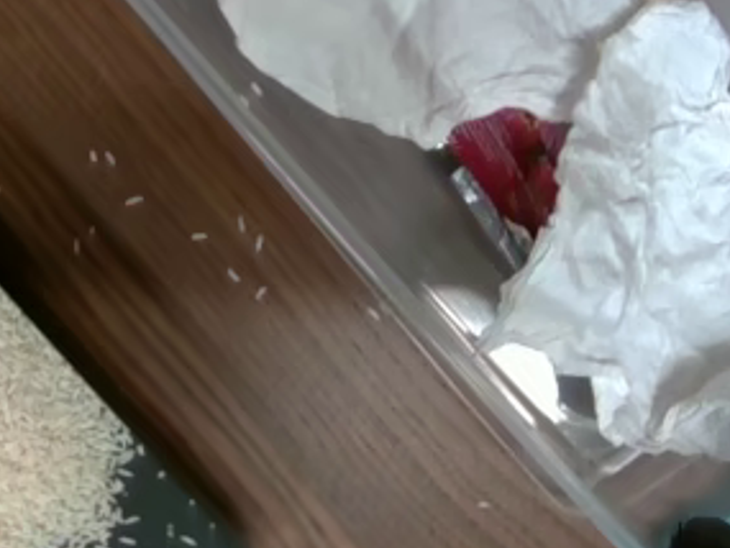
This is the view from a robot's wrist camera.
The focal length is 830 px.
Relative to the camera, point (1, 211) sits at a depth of 31.1 centimeters.
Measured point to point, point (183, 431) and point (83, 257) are 7.9 centimeters apart.
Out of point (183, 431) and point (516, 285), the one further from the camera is point (183, 431).
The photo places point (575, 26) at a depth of 29.0 centimeters.
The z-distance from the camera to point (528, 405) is 33.6 centimeters.
